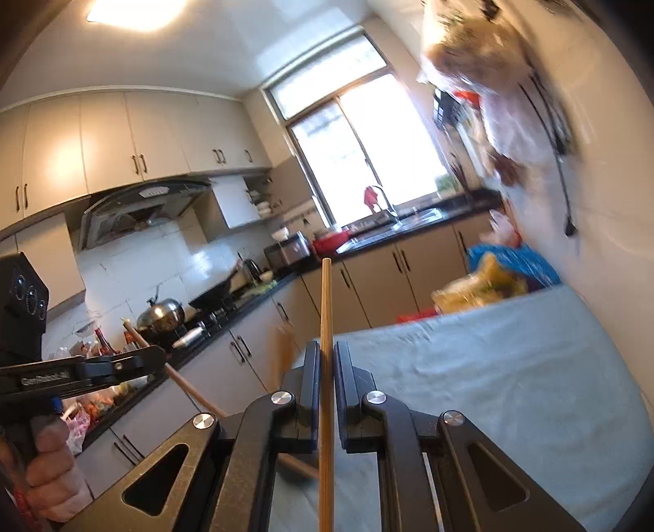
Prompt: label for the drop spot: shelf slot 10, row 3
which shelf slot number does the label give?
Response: the label says shelf slot 10.

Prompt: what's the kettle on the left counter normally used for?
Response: it's normally used for boiling water.

Prompt: Point (296, 128) is how far from the camera? Use cm.
Response: 208 cm

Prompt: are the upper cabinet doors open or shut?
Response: they're shut

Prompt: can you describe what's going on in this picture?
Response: a gripper is holding a thin wooden stick upright in a kitchen with cream cabinets and a dark countertop. there's a table with a light blue cover on the right with some plastic bags on it, and a window above the sink. a hand and part of another device show at the left edge.

